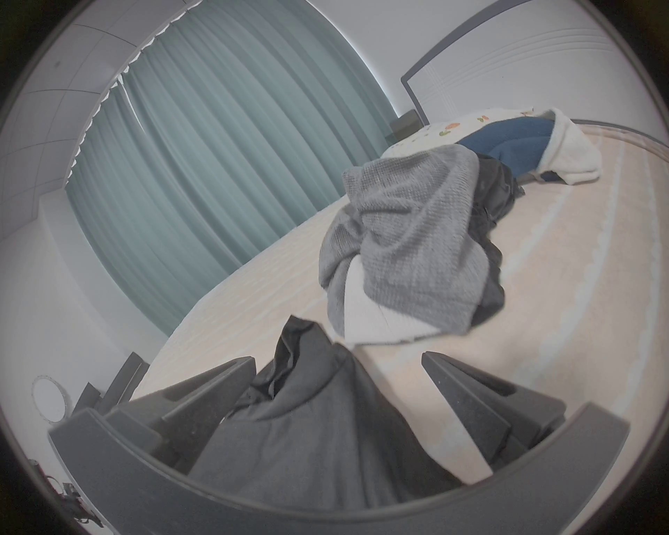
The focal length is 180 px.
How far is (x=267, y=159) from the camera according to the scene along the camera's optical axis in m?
1.114

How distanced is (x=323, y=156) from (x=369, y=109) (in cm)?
52.4

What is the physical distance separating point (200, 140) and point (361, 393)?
5.518ft

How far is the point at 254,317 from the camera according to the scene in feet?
1.190

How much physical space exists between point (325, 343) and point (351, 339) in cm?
4.1

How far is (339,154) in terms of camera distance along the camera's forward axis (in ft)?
3.818

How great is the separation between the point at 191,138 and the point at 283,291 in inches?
59.47

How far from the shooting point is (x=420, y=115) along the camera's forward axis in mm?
822

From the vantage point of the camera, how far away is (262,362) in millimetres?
228

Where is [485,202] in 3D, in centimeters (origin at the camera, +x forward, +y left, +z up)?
(16.9, -18.1, 7.9)

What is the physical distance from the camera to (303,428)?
0.389 ft

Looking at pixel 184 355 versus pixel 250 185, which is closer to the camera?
pixel 184 355

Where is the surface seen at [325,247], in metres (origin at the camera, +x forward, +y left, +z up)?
(0.253, 0.011, 0.029)

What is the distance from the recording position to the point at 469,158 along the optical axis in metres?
0.135

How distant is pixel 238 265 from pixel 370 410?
1.579 metres

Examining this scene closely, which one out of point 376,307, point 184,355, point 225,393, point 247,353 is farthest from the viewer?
point 184,355

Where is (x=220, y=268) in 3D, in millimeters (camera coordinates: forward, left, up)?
(1433, 1000, -5)

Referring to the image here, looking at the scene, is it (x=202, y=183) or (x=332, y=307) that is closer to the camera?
(x=332, y=307)

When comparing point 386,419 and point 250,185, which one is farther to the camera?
point 250,185

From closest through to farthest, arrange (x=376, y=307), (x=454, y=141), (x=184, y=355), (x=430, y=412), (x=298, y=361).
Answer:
(x=430, y=412) < (x=376, y=307) < (x=298, y=361) < (x=454, y=141) < (x=184, y=355)

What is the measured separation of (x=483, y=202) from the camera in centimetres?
16.9

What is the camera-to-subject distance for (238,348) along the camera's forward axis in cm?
29.5

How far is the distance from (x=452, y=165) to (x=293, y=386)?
251 mm
